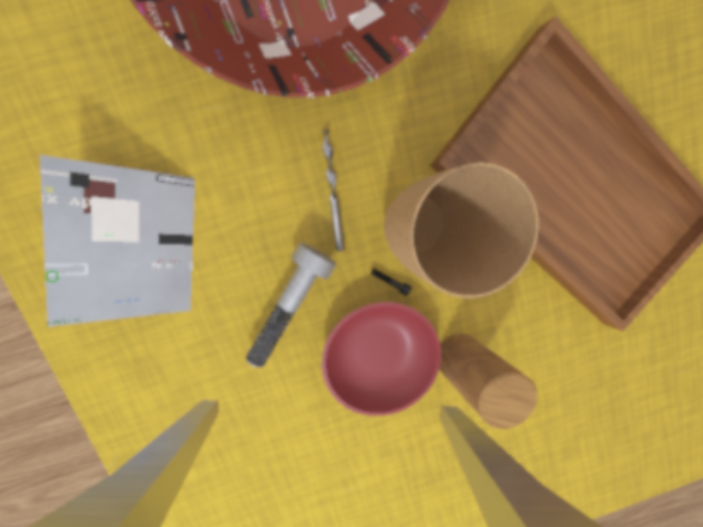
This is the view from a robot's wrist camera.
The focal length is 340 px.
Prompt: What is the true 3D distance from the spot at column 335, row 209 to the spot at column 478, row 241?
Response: 9.8 centimeters

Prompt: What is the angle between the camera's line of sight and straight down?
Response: 13°

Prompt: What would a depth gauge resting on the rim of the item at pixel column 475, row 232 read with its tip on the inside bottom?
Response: 8.7 centimeters

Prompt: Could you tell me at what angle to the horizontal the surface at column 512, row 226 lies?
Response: 89°

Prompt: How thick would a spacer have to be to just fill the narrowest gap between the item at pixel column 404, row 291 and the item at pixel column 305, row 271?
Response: 3.0 centimeters

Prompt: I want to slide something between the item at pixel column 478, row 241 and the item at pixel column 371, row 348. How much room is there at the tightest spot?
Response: 2.9 centimeters

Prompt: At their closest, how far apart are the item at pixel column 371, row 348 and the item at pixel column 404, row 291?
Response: 1.2 centimeters

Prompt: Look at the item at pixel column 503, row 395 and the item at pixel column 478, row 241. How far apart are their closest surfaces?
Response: 6.5 centimeters

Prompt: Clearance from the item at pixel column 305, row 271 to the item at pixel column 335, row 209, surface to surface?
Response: 0.7 centimeters

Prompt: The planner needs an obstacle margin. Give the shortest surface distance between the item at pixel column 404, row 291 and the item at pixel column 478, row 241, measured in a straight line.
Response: 1.8 centimeters

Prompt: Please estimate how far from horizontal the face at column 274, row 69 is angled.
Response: 46°

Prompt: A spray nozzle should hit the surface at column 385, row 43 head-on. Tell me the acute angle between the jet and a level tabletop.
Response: 44°

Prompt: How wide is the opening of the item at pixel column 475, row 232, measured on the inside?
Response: 6.3 centimeters

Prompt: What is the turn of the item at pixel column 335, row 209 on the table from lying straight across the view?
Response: 83°

